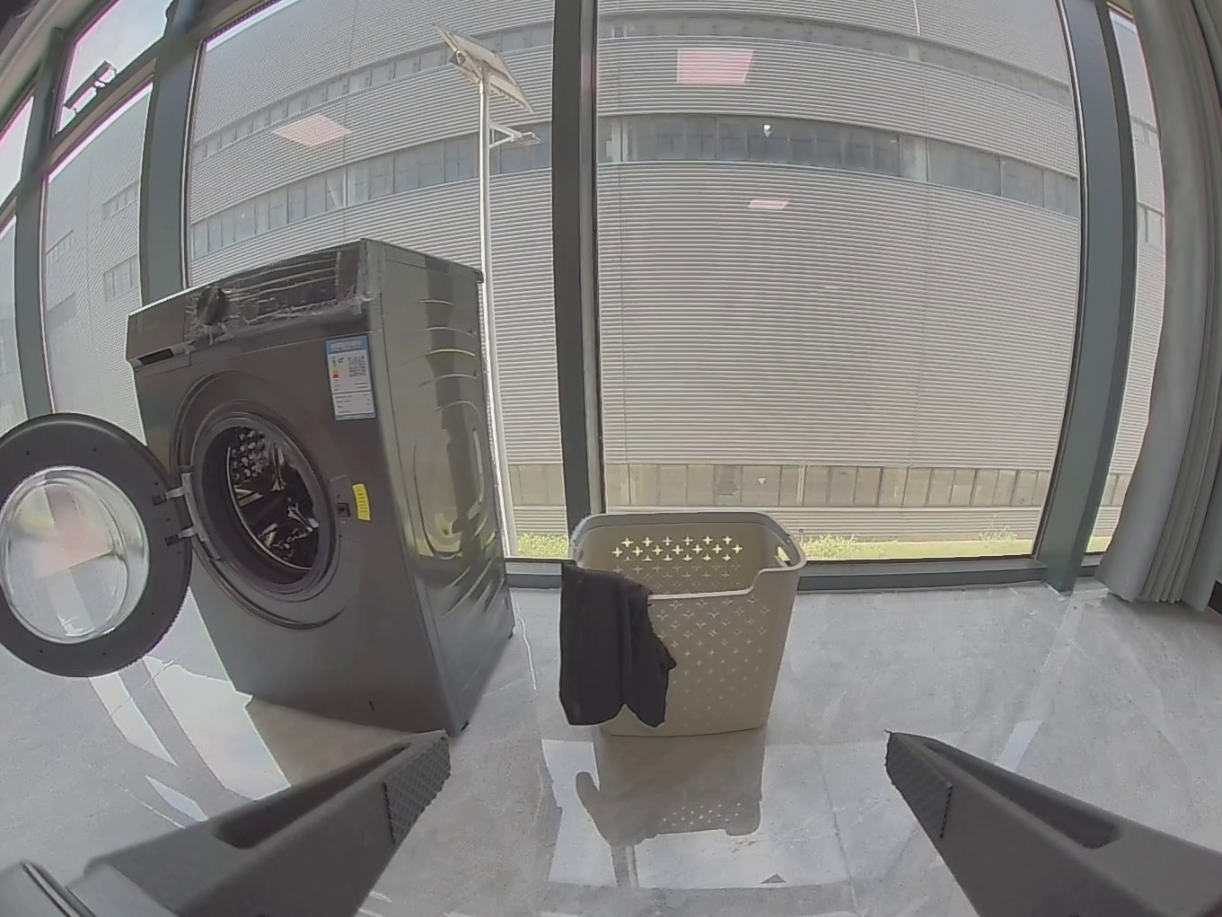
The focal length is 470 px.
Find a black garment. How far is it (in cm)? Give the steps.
Position in the image: (612, 643)
Endpoints: (560, 642), (665, 644)
Span in pixels = sqrt((665 - 560)^2 + (644 - 642)^2) = 105 px
Real span: about 16.2 cm
Depth = focal length * real span / span in pixels = 470 * 16.2 / 105 = 72.5 cm
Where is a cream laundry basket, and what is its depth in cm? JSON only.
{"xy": [701, 615], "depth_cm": 69.9}
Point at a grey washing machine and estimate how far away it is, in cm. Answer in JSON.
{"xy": [331, 478], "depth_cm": 60.1}
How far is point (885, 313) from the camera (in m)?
1.083
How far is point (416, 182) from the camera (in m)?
1.022
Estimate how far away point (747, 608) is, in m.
0.703
